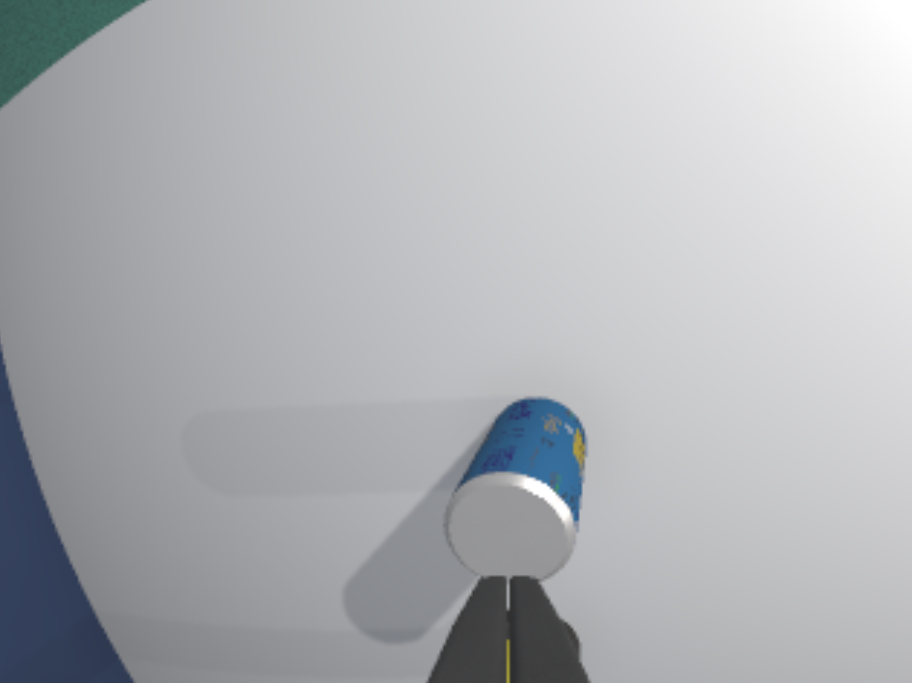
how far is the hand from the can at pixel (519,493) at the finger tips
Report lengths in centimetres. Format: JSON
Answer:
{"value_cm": 11.3}
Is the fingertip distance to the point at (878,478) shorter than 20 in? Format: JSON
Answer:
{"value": true}
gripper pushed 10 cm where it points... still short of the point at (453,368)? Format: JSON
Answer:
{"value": true}
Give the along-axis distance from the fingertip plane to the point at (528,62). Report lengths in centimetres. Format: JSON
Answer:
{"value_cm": 22.7}
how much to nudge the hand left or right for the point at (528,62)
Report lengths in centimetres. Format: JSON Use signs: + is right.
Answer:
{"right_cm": 1.3}
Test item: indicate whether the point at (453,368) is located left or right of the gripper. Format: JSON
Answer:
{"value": "left"}
